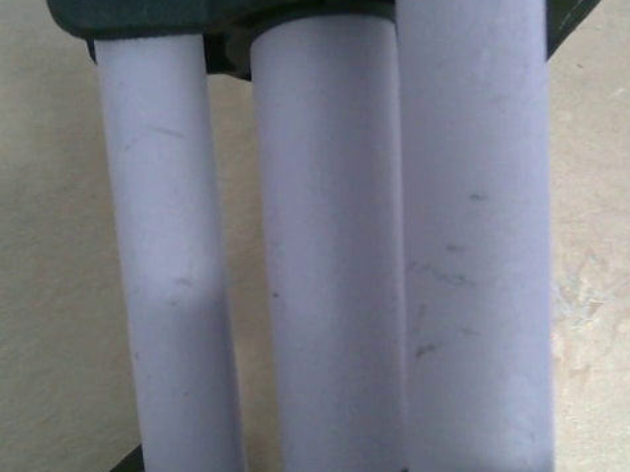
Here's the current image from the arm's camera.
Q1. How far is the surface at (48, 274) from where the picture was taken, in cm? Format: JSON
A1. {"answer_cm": 9.0}

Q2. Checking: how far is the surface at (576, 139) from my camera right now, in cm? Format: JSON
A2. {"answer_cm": 15.8}

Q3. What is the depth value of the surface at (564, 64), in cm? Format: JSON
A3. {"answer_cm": 16.0}

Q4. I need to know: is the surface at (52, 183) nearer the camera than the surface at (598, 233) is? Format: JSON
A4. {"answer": true}

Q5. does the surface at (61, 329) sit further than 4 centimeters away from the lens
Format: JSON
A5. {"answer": true}

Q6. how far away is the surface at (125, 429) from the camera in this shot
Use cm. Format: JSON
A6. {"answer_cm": 9.2}

